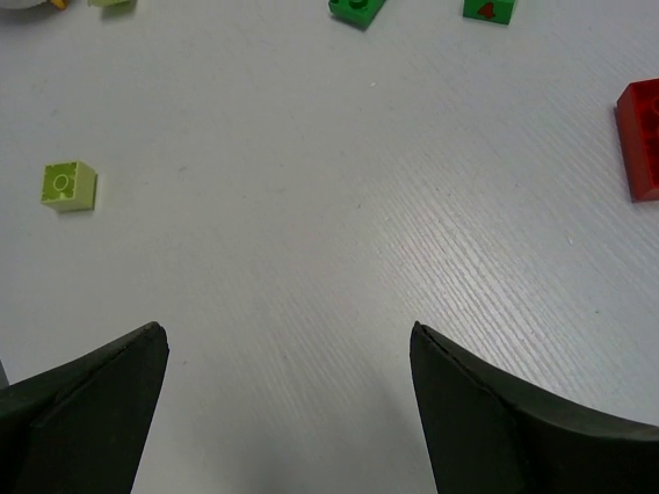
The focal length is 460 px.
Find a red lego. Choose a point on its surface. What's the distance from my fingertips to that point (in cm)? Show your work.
Where the fingertips would meet: pixel (287, 335), depth: about 14.9 cm
Red lego: pixel (647, 104), depth: about 25.3 cm
Forward = object depth - fingertip depth = 25.3 - 14.9 = 10.4 cm
Right of the fingertips: about 19.9 cm
Down from the fingertips: about -11.8 cm
Total distance = sqrt(forward^2 + right^2 + down^2) = sqrt(10.4^2 + 19.9^2 + (-11.8)^2) = 25.4 cm
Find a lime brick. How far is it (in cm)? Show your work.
Position in the image: (70, 182)
Edge pixels: (43, 186), (95, 186)
Apparent size = 95 - 43 = 52 px
Actual size: about 3.9 cm
Distance from the camera = focal length * actual size / apparent size = 460 * 3.9 / 52 = 34.5 cm
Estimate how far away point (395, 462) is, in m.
0.268
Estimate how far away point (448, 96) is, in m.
0.303
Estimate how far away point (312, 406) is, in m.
0.286
